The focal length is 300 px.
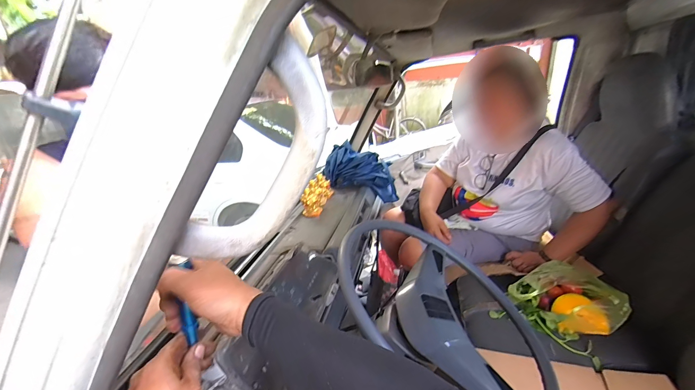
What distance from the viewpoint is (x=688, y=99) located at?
3.248 feet

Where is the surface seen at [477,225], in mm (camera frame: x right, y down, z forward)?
(514, 120, 1188)

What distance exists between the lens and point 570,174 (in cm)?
98.5

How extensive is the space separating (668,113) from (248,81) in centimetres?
135.4

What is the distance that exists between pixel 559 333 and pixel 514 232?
0.45 m

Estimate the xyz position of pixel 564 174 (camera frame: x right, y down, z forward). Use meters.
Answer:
(0.715, -0.067, 0.990)

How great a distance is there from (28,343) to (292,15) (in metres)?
0.25

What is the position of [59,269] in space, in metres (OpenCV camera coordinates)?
(-0.163, 0.042, 0.171)

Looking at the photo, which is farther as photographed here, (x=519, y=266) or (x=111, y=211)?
(x=519, y=266)

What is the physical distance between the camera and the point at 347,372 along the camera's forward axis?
0.29 meters

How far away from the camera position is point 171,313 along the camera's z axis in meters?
0.38

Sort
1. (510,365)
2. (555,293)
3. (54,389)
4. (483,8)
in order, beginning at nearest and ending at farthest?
(54,389) → (510,365) → (555,293) → (483,8)

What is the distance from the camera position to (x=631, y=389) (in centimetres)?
63.2

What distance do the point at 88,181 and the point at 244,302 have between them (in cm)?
23.8

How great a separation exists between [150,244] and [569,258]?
1336 millimetres

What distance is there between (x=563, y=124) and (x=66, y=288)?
1778 mm

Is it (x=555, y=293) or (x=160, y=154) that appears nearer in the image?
(x=160, y=154)

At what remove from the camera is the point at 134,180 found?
17.6cm

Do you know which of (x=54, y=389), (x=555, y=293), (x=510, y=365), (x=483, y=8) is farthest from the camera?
(x=483, y=8)

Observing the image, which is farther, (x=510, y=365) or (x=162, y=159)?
(x=510, y=365)

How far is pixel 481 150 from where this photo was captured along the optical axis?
1102 mm

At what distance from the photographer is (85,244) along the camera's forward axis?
174mm

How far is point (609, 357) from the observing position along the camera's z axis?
76.4 centimetres
